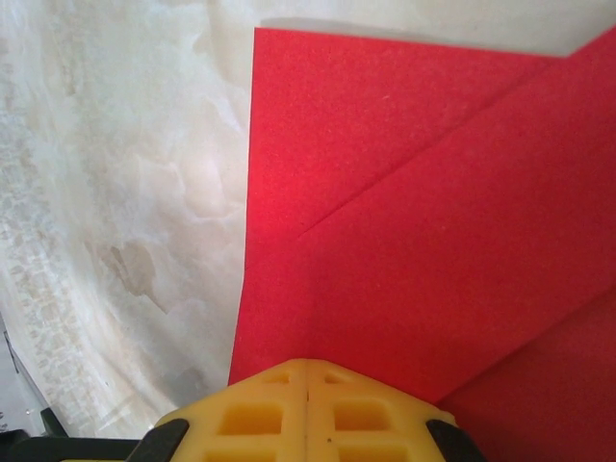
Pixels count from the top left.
Tell me the gap between the fingertips and the matte red paper sheet at (430,245).
a: 23 cm
b: 5 cm
c: 2 cm
d: 11 cm
Answer: b
